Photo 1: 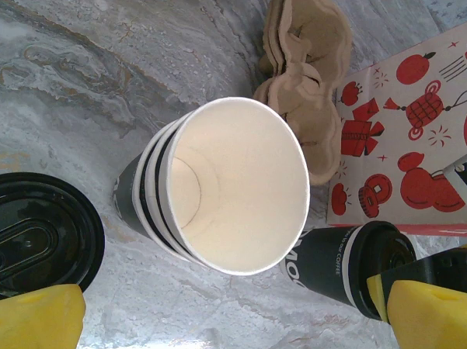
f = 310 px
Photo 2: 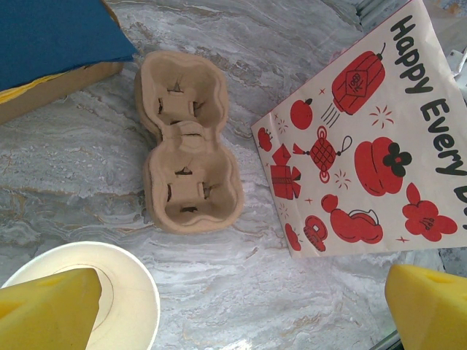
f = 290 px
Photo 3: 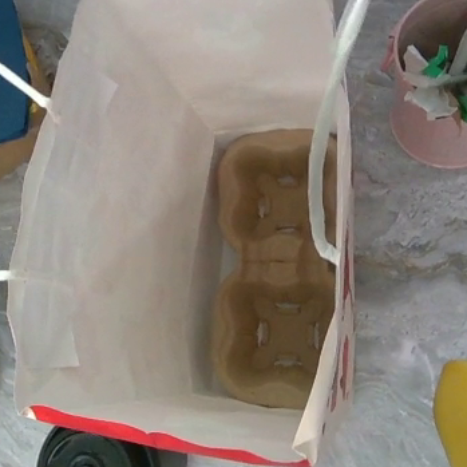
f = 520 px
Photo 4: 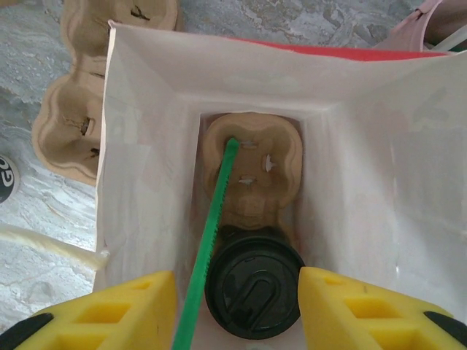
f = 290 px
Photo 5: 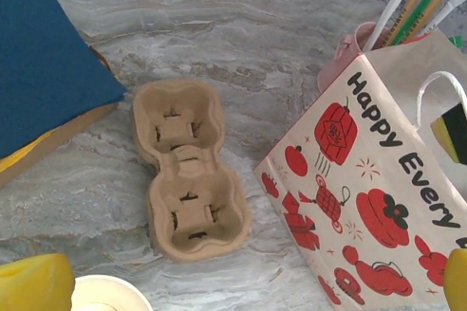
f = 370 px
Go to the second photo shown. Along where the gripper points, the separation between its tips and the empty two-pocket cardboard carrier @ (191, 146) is 234 millimetres.
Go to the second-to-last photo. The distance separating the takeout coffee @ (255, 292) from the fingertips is 149 millimetres.
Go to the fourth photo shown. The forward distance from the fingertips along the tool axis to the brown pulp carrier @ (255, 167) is 244 millimetres.
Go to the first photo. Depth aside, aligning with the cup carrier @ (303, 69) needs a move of 71 millimetres to the right and 45 millimetres up.
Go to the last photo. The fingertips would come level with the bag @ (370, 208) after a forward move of 202 millimetres.
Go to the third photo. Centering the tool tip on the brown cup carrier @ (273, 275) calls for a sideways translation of 80 millimetres to the right.
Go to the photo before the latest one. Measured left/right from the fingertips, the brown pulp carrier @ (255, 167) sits 25 millimetres to the right.
